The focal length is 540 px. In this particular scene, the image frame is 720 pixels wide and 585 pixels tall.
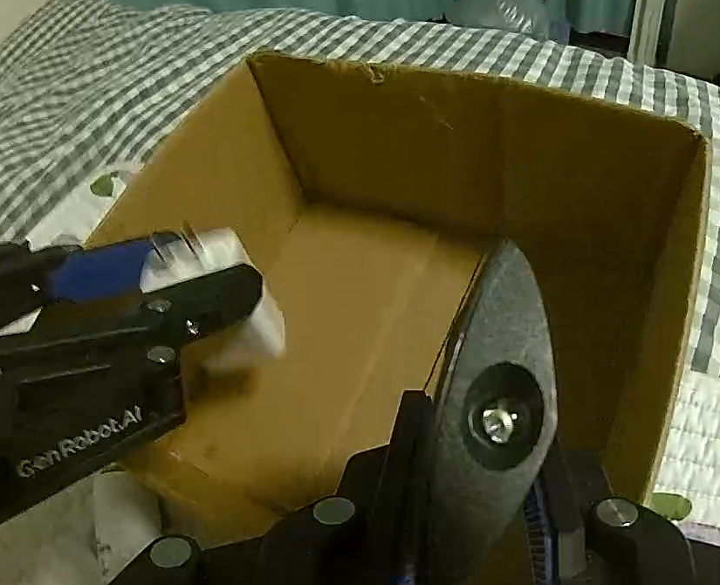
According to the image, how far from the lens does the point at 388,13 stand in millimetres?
1721

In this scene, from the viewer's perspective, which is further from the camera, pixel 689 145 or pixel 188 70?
pixel 188 70

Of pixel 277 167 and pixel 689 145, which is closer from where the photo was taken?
pixel 689 145

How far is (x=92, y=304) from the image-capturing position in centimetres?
19.0

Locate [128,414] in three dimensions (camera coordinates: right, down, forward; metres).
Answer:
(-0.053, 0.027, 0.111)

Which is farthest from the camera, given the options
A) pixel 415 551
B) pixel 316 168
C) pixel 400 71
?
pixel 316 168

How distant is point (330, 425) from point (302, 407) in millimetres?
18

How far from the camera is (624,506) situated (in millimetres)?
73

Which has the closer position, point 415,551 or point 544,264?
point 415,551

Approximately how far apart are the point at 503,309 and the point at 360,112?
0.627 feet

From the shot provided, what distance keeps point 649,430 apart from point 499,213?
0.504 ft

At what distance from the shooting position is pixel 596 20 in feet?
5.944

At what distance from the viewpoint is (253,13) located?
55.5cm

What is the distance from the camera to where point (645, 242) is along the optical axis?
0.739 ft

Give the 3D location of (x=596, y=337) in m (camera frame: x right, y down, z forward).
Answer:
(0.115, 0.023, 0.246)

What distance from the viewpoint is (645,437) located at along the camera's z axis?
13.7 cm

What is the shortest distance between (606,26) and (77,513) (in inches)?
89.02

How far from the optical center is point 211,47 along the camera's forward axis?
0.498 m

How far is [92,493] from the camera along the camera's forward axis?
0.263m

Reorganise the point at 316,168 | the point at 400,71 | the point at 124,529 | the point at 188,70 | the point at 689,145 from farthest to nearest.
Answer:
the point at 188,70 → the point at 316,168 → the point at 124,529 → the point at 400,71 → the point at 689,145

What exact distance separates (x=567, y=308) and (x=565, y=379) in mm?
39

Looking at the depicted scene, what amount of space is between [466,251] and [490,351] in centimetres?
22.1

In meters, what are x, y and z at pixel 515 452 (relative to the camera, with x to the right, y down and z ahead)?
(0.022, 0.024, 0.074)
